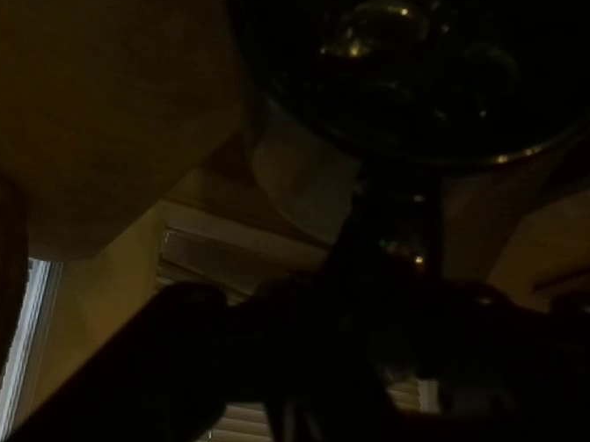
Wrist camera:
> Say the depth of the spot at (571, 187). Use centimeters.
76.9
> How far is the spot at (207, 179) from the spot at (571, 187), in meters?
0.596
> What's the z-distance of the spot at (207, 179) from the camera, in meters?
1.133
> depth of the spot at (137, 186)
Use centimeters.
55.0
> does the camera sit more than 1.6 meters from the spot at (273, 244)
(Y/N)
N
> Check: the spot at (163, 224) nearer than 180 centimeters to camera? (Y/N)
Y
